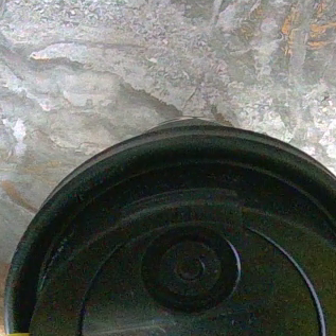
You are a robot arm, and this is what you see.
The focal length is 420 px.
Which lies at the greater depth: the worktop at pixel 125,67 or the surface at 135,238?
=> the worktop at pixel 125,67
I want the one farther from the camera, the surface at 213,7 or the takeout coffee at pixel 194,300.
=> the surface at 213,7
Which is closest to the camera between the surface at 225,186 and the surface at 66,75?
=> the surface at 225,186
